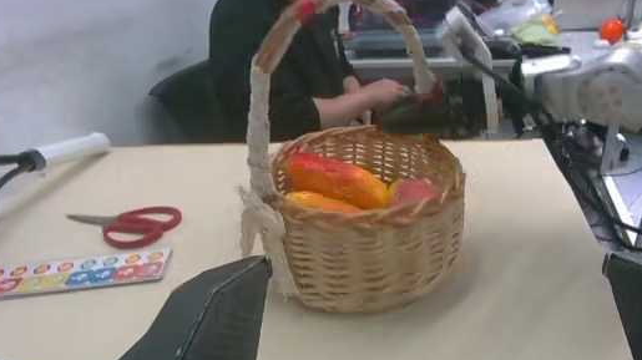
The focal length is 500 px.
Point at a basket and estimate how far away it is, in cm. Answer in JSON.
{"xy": [373, 260], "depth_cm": 38.4}
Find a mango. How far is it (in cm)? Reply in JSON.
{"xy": [330, 177], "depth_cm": 45.8}
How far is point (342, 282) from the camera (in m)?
0.396
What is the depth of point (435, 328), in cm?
41.7
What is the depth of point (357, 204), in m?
0.457
